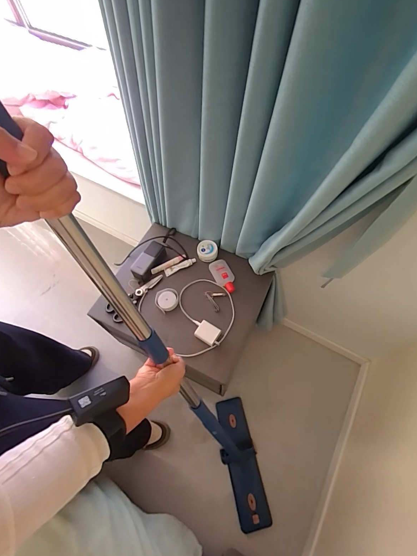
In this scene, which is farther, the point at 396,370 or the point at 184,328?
the point at 396,370

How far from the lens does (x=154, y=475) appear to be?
1.24m

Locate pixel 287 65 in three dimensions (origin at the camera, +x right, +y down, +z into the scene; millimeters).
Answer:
(111, -299, 388)

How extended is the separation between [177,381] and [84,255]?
0.892ft

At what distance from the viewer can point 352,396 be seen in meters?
1.15

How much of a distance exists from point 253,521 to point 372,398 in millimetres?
603

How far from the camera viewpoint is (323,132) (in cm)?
48.2

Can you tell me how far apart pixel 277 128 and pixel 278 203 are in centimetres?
20.9

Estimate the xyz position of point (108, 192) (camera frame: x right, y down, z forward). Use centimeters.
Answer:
(-39.3, -33.9, 111.9)

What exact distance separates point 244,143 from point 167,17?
0.788 ft

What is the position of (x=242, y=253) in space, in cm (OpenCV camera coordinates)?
(11.6, -8.2, 94.2)

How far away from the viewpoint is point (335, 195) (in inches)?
18.34

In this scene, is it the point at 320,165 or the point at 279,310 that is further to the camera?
the point at 279,310

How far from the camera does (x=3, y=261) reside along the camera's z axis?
135.6 centimetres

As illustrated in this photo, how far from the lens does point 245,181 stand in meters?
0.67

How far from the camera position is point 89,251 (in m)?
0.31

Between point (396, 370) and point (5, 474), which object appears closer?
point (5, 474)

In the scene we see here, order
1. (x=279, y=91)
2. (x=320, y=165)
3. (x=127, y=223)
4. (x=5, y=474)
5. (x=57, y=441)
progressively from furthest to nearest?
(x=127, y=223)
(x=320, y=165)
(x=279, y=91)
(x=57, y=441)
(x=5, y=474)

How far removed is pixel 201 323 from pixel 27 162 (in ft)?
2.21

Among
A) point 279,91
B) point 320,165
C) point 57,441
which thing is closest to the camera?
point 57,441

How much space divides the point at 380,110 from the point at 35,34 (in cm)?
206.0

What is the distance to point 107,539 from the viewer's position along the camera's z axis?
610 mm

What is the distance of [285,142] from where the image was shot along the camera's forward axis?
0.52m
